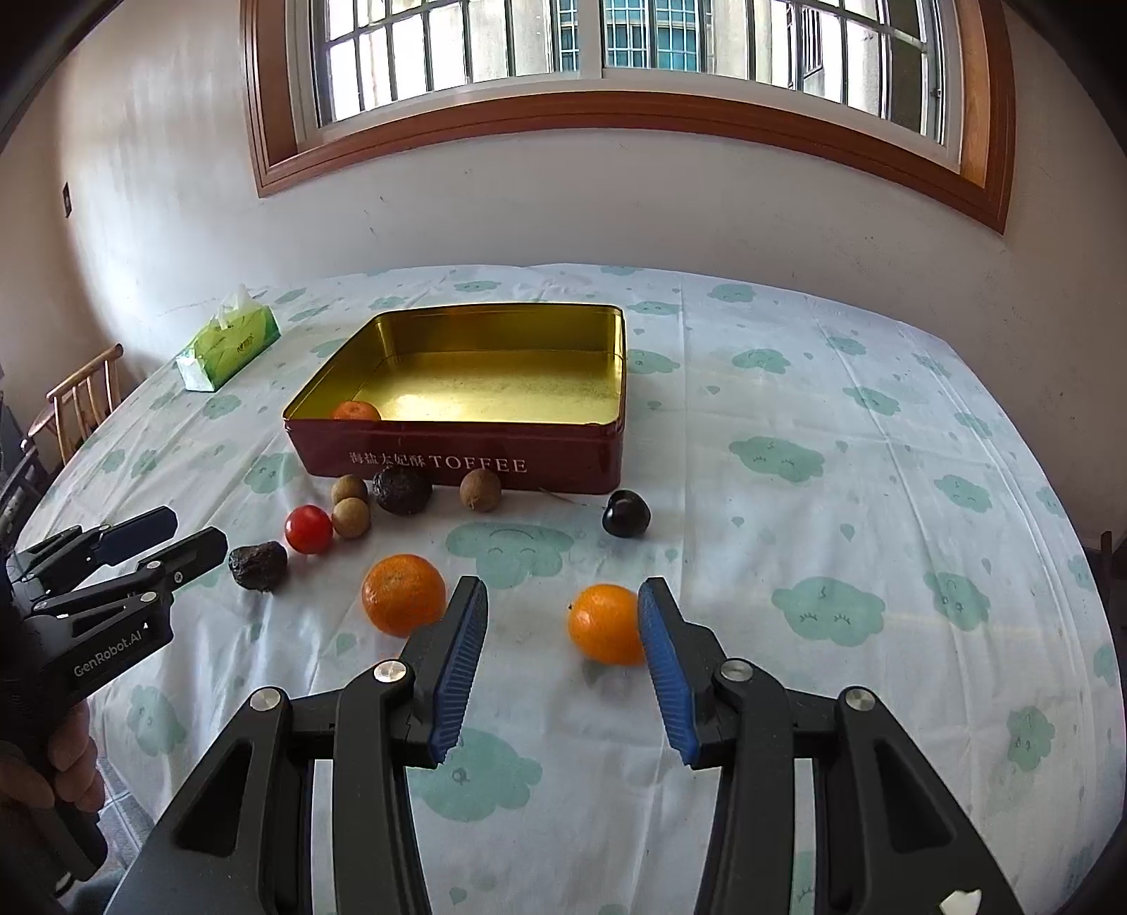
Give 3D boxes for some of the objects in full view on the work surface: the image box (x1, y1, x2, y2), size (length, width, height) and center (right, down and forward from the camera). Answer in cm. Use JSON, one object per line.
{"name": "red cherry tomato", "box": [285, 505, 334, 555], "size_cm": [2.9, 2.2, 2.5], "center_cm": [-15.1, 4.5, 22.7]}
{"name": "dark wrinkled fruit", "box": [602, 490, 651, 538], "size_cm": [2.4, 1.8, 2.0], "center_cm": [3.5, 3.4, 23.4]}
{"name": "small brown fruit", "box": [332, 497, 371, 539], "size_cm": [2.5, 1.7, 2.0], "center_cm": [-12.5, 3.8, 23.7]}
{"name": "small brown fruit", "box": [459, 468, 502, 512], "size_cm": [2.3, 1.7, 2.1], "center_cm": [-4.8, 2.2, 25.0]}
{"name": "dark wrinkled fruit", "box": [373, 465, 432, 516], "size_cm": [3.1, 2.5, 2.3], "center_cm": [-9.7, 2.1, 25.2]}

